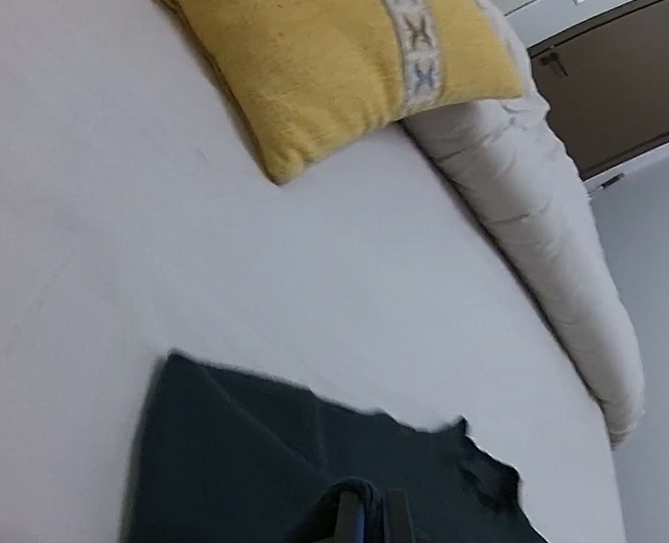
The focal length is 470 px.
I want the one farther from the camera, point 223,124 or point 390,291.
point 390,291

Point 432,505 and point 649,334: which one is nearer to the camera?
point 432,505

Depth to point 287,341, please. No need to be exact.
roughly 10 in

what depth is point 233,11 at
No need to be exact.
roughly 12 in

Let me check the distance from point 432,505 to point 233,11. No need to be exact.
roughly 15 in

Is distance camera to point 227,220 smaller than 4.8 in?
no

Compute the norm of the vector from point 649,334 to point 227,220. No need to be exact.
roughly 74 in

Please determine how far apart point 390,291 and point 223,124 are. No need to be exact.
roughly 7 in

